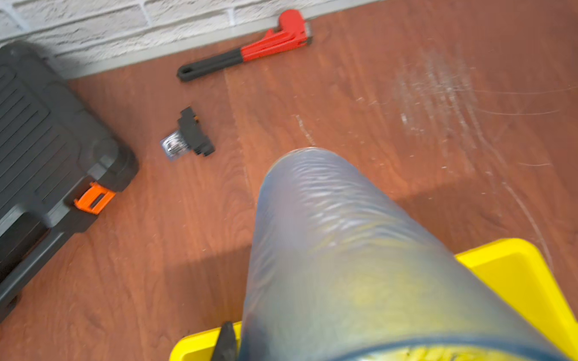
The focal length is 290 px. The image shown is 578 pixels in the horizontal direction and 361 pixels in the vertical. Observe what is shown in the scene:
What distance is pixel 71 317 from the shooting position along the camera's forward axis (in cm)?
35.8

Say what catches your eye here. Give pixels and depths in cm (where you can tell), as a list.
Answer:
- tumbler [352,258]
- red pipe wrench [267,45]: 45.6 cm

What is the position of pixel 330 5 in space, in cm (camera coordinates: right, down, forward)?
(7.0, -28.9, 51.9)

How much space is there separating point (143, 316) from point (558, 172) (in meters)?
0.583

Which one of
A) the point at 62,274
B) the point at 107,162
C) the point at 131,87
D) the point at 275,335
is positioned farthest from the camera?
the point at 131,87

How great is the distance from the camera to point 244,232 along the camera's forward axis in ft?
1.315

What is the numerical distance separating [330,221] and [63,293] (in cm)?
44.3

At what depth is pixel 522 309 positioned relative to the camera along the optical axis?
338 mm

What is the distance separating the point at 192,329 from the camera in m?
0.366

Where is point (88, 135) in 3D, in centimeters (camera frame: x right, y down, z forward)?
(-26.0, -5.4, 33.8)

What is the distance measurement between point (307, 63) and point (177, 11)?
0.227 m

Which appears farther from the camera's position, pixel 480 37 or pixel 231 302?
pixel 480 37

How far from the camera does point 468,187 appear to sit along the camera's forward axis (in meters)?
0.435

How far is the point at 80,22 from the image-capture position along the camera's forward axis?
0.403 metres

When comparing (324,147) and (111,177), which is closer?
(111,177)

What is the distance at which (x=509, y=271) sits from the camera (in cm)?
33.8

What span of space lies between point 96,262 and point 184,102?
0.847 ft

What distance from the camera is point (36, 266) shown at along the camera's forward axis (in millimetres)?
330
